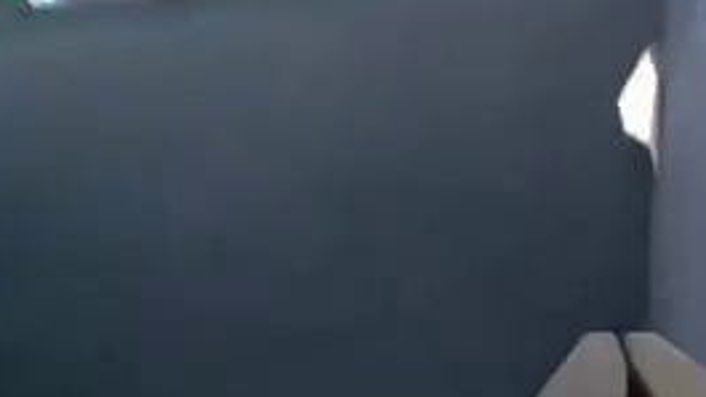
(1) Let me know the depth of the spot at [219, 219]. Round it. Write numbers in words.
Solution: Thirty-seven centimetres
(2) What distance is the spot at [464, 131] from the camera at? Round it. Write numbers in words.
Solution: Thirty-four centimetres
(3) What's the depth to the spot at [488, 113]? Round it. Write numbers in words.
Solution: Thirty-four centimetres
